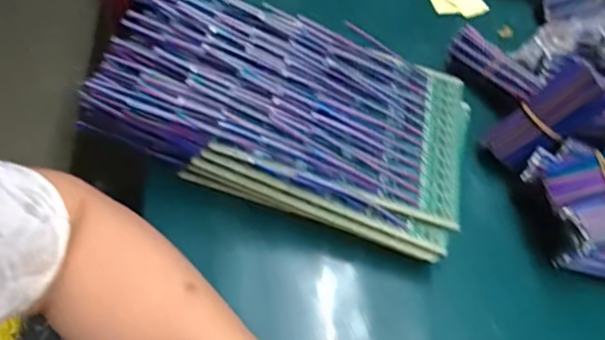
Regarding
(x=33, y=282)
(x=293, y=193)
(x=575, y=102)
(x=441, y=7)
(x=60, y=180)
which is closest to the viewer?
(x=33, y=282)

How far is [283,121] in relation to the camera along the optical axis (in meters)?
0.420

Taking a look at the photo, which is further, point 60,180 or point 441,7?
point 441,7

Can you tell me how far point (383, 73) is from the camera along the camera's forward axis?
1.651 feet

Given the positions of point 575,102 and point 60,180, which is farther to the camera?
point 575,102

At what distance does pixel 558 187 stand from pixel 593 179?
0.079ft

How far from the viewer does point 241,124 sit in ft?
1.345

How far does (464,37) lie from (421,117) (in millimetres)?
143

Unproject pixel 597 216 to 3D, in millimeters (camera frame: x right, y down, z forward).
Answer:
(216, 35, 420)

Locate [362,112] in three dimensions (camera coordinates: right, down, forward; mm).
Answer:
(49, -47, 461)

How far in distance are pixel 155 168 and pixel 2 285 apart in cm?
18.8

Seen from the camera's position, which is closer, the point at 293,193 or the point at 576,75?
the point at 293,193

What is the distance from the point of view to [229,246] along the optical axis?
1.479 ft

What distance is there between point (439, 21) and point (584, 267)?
1.098 feet

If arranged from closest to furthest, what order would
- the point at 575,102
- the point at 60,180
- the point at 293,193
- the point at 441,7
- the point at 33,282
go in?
the point at 33,282, the point at 60,180, the point at 293,193, the point at 575,102, the point at 441,7

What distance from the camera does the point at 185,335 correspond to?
0.298 metres

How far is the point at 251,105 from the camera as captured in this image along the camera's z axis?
1.385 feet

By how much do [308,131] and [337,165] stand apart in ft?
0.111

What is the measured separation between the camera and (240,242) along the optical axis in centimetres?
44.9

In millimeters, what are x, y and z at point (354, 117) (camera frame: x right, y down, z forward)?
(41, -42, 454)

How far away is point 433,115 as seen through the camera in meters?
0.493

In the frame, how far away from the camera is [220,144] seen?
0.404 metres

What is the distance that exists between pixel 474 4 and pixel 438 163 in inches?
11.45
